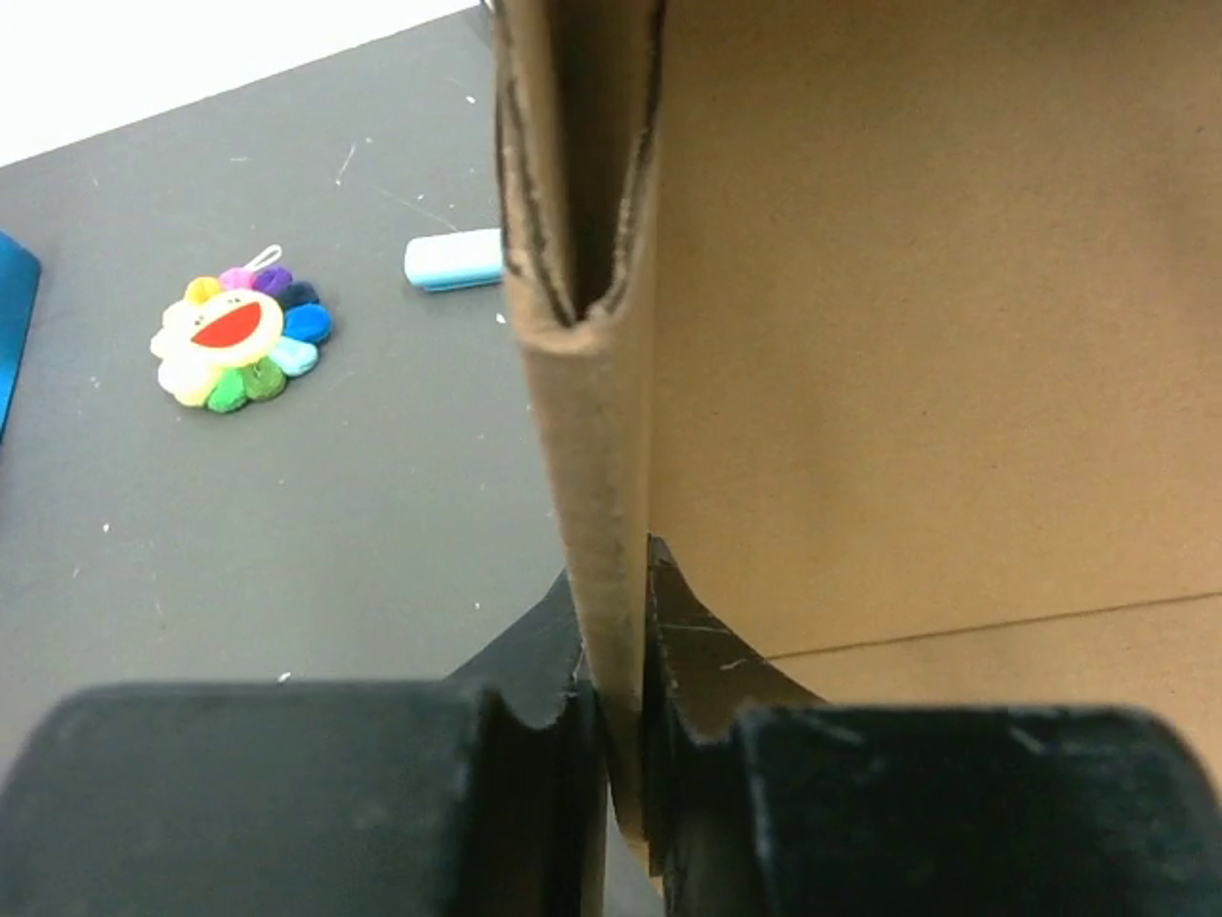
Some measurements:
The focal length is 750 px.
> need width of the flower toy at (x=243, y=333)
Approximately 6.9 centimeters.
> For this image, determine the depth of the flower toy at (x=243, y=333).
Approximately 30.2 centimeters.
